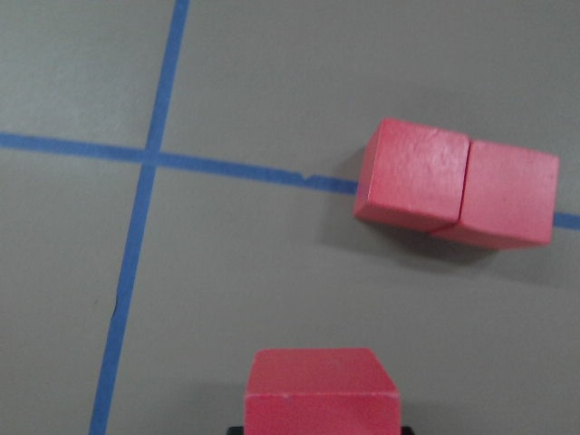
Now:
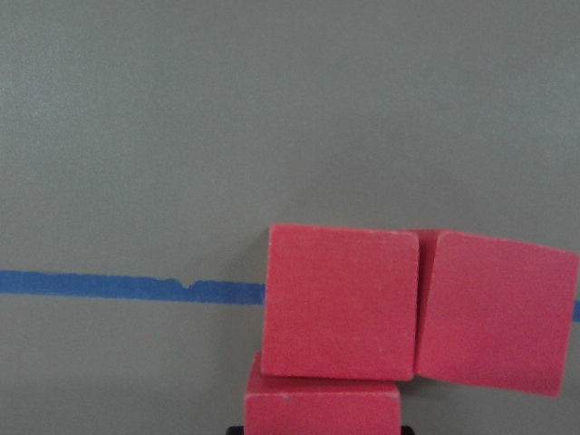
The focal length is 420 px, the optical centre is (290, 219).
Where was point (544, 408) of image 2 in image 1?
[555, 326]
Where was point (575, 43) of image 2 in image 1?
out of view
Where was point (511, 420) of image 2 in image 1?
[531, 333]
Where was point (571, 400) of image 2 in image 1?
[576, 321]
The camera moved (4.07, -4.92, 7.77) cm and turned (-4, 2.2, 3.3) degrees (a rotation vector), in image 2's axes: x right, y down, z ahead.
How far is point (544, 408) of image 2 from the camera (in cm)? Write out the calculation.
Match in image 1: (555, 326)
Lens distortion: small
Corrected for the turn = (555, 326) rotated by (4, -2.2, -3.3) degrees = (534, 279)
Parallax in y = 279 − 408 = -129 px
Pixels from centre = 279 − 219 = 60 px
Depth = (focal length × move down − pixels from centre × move ahead) / parallax = (420 × (-4.92) − 60 × 7.77) / (-129) = (-2066.4 − 466.2) / (-129) = -2532.6 / (-129) = 19.6 cm
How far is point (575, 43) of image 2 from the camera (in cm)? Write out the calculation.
Match in image 1: out of view, so can't triangulate
Depth ≈ 20.1 cm
